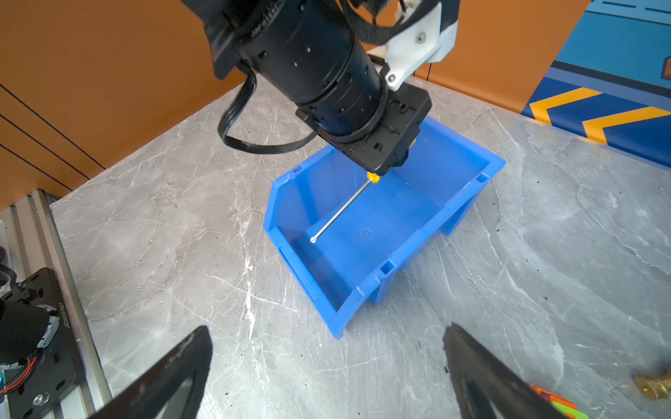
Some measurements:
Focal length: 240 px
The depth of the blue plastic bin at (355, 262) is thirty-two centimetres.
